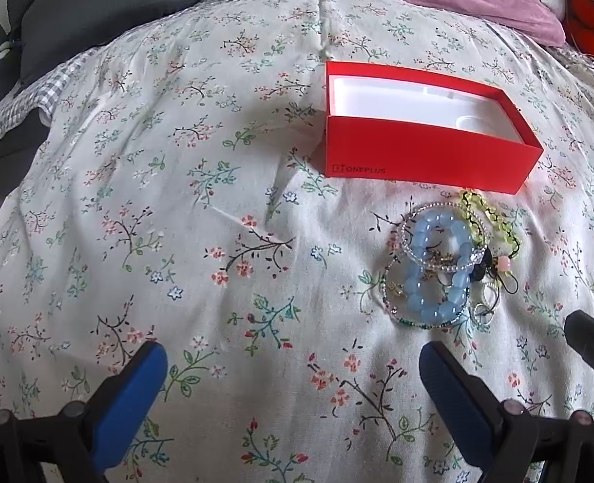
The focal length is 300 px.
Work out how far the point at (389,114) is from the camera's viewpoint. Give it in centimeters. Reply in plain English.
Along the camera's viewing axis, the point at (389,114) is 21.8 cm out.
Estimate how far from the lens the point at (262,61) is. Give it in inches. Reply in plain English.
The range from the camera to the point at (262,61) is 13.3 in.
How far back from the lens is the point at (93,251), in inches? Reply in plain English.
From where the picture was taken, the point at (93,251) is about 8.2 in away.
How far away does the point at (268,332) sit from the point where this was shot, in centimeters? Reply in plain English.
Measured from the camera, the point at (268,332) is 16.5 cm away.
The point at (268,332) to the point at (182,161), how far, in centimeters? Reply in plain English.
The point at (182,161) lies at a distance from the point at (268,332) of about 17.4 cm.
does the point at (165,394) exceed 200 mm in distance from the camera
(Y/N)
N
